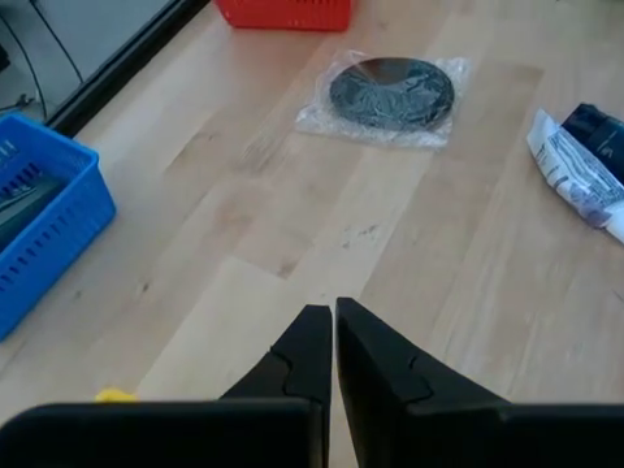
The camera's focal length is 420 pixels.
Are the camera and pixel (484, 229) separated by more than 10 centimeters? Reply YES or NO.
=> YES
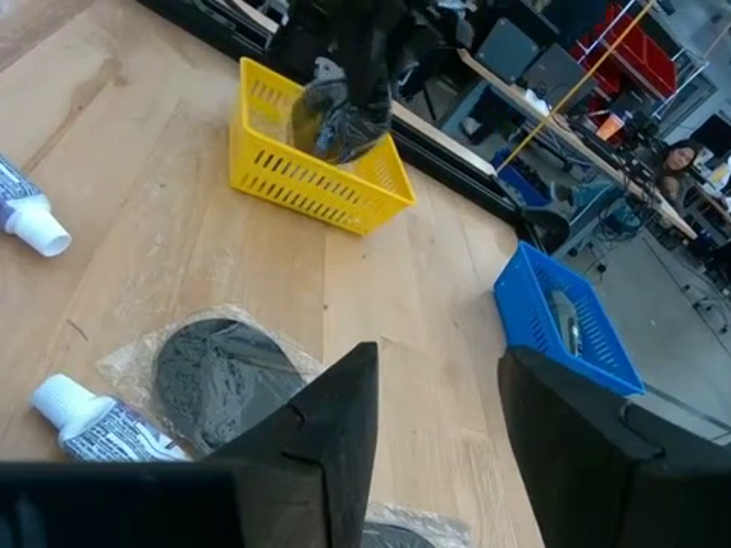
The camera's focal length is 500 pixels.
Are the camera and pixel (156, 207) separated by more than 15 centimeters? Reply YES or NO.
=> YES
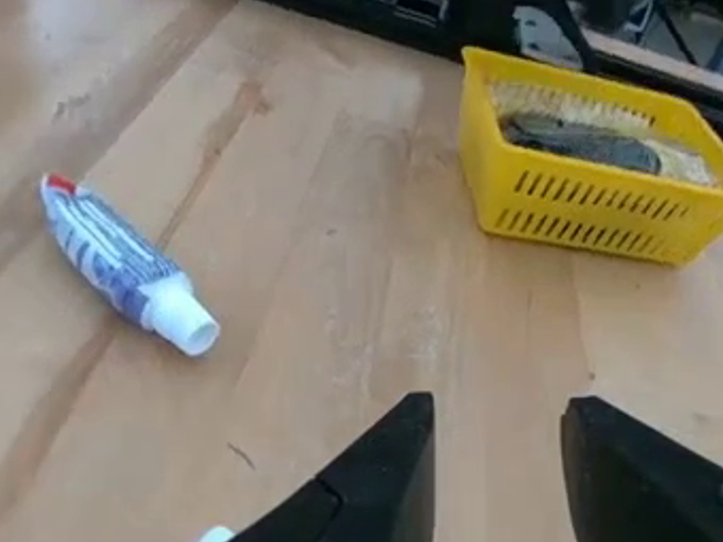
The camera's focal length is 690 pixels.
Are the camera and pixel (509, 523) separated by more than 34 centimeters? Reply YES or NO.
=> NO
